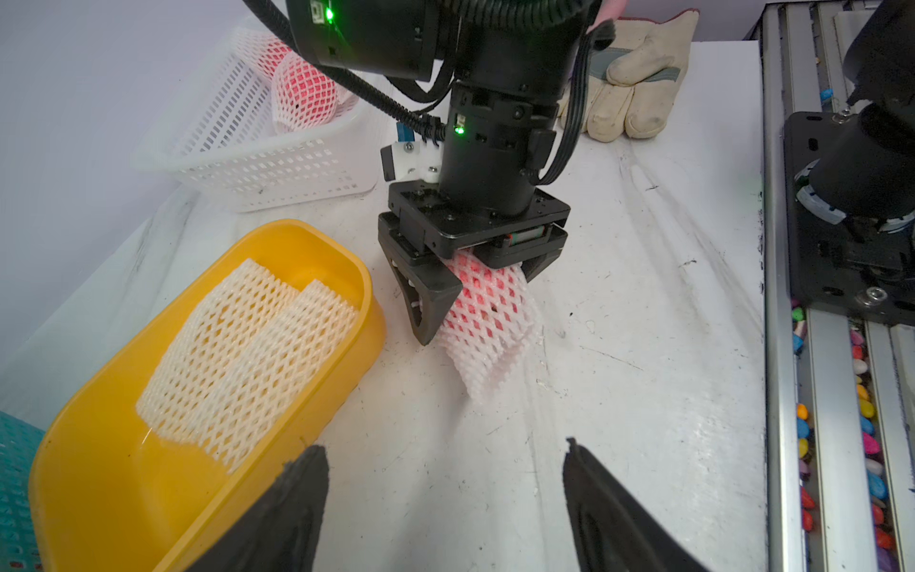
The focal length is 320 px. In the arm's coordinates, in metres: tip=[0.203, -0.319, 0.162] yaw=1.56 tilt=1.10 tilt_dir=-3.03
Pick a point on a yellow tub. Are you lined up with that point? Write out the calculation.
Yellow tub: pixel (74, 495)
Where the gripper would land if lowered vertically: (498, 497)
Gap right in the image ≈ -0.285 m
Gap up in the image ≈ 0.001 m
Image right, in the arm's axes = (cos(yaw), sin(yaw)) = (cos(1.56), sin(1.56)) = (0.011, 1.000)
Image up, in the arm's axes = (-sin(yaw), cos(yaw)) = (-1.000, 0.011)
Move = gap right · image right + gap up · image up = -0.285 · (0.011, 1.000) + 0.001 · (-1.000, 0.011) = (-0.004, -0.285) m
Goal = tip + move = (0.203, -0.319) + (-0.004, -0.285) = (0.199, -0.604) m
Length of the move = √((-0.004)² + (-0.285)²) = 0.285 m
Lined up (within 0.02 m)? 0.285 ≥ 0.02, so no
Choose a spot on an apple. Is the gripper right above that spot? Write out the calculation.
Apple: pixel (474, 292)
Where the gripper would land if lowered vertically: (498, 497)
Gap right in the image ≈ 0.002 m
Gap up in the image ≈ 0.091 m
Image right, in the arm's axes = (cos(yaw), sin(yaw)) = (cos(1.56), sin(1.56)) = (0.011, 1.000)
Image up, in the arm's axes = (-sin(yaw), cos(yaw)) = (-1.000, 0.011)
Move = gap right · image right + gap up · image up = 0.002 · (0.011, 1.000) + 0.091 · (-1.000, 0.011) = (-0.091, 0.003) m
Goal = tip + move = (0.203, -0.319) + (-0.091, 0.003) = (0.112, -0.316) m
Length of the move = √((-0.091)² + 0.003²) = 0.091 m
Lined up (within 0.02 m)? 0.091 ≥ 0.02, so no
